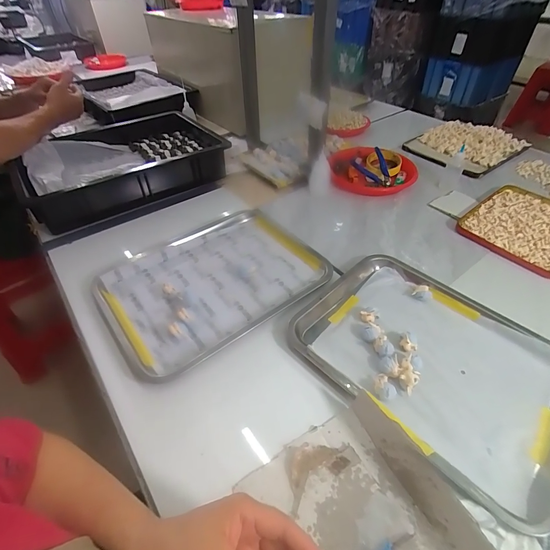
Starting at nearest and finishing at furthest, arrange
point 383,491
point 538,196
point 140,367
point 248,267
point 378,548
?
point 378,548
point 383,491
point 140,367
point 248,267
point 538,196

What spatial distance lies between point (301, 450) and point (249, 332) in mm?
170

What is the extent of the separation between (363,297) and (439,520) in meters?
0.302

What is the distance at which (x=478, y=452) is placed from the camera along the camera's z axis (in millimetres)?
369

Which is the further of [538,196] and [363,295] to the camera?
[538,196]

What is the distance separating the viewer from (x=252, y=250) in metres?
0.623

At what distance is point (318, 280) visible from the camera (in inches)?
21.49

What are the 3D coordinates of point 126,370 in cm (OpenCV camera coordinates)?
(-20.6, 13.2, 44.5)

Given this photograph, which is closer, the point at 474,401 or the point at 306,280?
the point at 474,401

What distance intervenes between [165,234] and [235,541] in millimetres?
577

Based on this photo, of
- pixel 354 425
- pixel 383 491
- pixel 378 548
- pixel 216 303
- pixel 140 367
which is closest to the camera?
pixel 378 548

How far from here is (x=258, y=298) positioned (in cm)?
53.8

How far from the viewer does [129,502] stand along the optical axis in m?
0.275

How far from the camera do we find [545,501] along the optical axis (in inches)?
12.88

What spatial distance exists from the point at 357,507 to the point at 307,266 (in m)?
0.360

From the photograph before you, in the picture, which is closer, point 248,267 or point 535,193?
point 248,267

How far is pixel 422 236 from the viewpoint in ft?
2.157

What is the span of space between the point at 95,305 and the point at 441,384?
1.693 ft

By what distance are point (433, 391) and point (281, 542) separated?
27.3 cm

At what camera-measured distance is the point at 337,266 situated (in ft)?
1.985

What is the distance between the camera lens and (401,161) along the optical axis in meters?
0.821

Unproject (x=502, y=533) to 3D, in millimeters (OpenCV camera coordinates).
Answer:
(224, 254, 317)

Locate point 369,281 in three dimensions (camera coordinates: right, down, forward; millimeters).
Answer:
(163, 11, 557)
